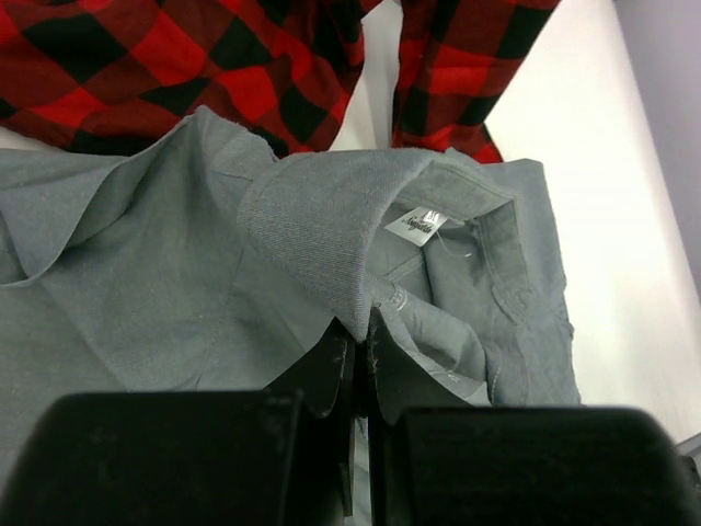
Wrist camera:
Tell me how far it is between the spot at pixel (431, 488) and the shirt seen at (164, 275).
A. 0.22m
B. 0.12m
A.
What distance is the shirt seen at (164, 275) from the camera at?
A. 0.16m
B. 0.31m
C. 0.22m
C.
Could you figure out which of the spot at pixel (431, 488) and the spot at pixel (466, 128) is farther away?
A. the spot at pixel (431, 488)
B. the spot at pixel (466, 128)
B.
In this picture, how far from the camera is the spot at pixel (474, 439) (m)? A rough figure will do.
0.03m
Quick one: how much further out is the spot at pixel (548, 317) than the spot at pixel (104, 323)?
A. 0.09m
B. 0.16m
B.
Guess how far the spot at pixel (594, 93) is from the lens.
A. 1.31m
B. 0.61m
B.
